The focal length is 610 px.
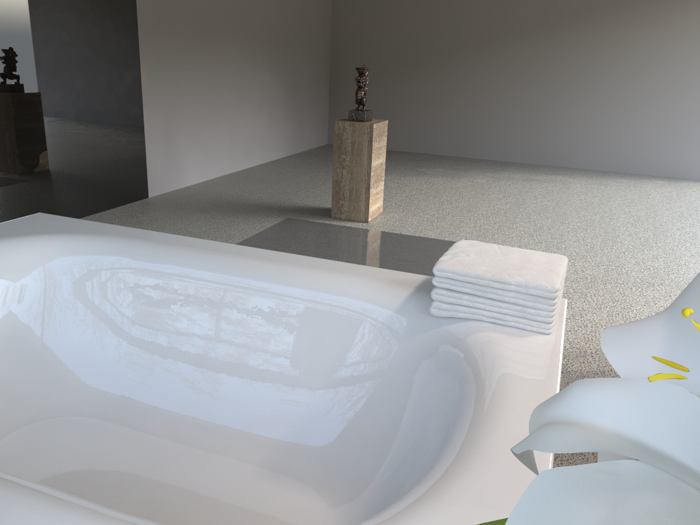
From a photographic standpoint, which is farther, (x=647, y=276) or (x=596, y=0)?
(x=596, y=0)

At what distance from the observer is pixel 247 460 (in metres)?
1.72

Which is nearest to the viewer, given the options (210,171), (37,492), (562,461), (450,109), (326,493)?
(37,492)

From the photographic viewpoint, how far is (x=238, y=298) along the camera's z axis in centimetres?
188

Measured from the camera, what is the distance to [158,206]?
4.52m

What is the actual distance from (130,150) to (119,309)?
2790 millimetres

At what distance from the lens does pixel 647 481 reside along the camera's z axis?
22 centimetres

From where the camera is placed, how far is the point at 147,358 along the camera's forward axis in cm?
195

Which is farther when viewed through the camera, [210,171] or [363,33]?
[363,33]

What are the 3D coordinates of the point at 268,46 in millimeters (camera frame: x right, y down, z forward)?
(-833, -2144, 6180)

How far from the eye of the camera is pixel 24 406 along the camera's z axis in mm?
1882

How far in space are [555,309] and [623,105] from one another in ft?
19.9

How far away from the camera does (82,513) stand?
860 mm

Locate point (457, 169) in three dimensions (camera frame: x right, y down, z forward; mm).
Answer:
(1170, -941, 6589)

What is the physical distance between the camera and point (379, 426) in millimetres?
1638

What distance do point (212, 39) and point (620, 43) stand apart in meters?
4.31

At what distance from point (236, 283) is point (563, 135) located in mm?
6012

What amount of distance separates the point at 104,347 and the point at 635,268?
300cm

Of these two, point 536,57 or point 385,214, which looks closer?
point 385,214

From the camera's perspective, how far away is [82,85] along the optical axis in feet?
13.0

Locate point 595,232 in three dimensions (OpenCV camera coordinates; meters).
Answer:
(1.76, -0.17, 4.35)

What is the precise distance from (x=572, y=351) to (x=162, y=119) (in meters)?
3.61

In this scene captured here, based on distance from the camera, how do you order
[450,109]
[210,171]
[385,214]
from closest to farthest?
[385,214]
[210,171]
[450,109]
